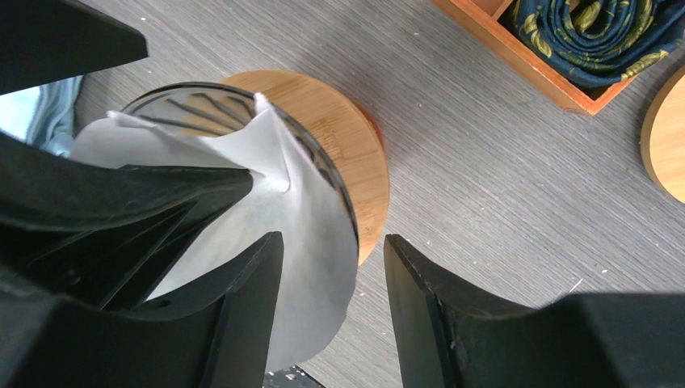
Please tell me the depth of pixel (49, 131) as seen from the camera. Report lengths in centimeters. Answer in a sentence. Pixel (49, 131) sits 33.4cm from the camera.
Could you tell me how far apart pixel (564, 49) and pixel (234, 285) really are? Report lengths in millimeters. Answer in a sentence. A string stretched from pixel (564, 49) to pixel (234, 285) would measure 232mm.
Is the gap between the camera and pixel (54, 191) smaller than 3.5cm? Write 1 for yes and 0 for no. 0
